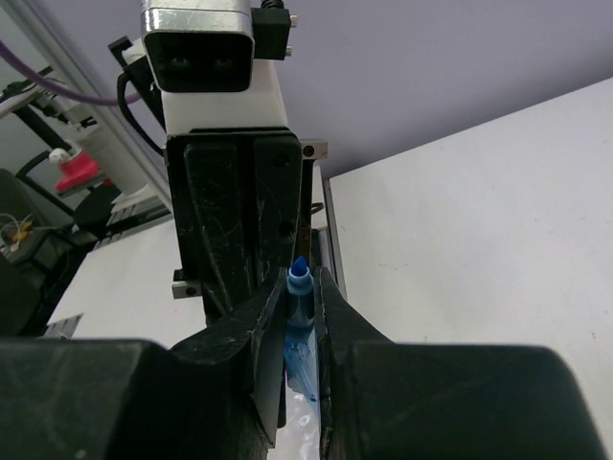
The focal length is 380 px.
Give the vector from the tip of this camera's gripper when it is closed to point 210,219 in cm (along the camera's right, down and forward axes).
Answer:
(-4.1, -2.2, 1.8)

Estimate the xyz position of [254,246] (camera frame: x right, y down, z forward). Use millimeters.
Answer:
(-28, 9, 177)

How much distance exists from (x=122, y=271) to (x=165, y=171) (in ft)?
0.766

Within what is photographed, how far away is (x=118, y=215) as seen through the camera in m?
1.008

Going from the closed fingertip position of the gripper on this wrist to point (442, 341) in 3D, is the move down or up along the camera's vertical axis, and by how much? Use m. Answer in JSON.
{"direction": "down", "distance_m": 0.108}

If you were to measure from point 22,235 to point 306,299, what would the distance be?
2.822 meters

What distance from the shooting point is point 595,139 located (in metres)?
0.548

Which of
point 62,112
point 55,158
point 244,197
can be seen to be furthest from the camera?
point 55,158

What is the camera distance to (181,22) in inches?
5.45

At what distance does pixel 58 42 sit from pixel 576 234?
2.576 ft

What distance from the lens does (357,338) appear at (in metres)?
0.080

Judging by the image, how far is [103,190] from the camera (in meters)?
1.668

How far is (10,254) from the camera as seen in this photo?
7.280 feet

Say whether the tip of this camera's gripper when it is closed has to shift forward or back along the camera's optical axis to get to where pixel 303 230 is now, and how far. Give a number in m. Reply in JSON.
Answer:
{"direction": "forward", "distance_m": 0.057}

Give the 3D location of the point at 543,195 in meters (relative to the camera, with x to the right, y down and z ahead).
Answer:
(0.313, -0.044, 0.510)

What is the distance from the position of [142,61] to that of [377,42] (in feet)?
1.653

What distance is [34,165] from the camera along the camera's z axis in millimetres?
1646

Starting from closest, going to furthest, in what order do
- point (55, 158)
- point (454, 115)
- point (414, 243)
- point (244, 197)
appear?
point (244, 197)
point (414, 243)
point (454, 115)
point (55, 158)

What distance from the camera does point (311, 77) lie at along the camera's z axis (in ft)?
2.143

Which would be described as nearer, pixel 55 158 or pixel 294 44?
pixel 294 44

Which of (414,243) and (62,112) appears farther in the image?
(62,112)

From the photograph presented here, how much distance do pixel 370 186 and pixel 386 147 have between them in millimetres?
120

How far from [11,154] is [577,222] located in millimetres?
2811

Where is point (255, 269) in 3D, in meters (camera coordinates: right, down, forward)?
(-0.028, 0.020, 0.178)

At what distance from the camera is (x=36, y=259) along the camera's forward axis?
8.050 ft

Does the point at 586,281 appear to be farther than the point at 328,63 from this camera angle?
No

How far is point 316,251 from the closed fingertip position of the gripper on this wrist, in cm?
45.2
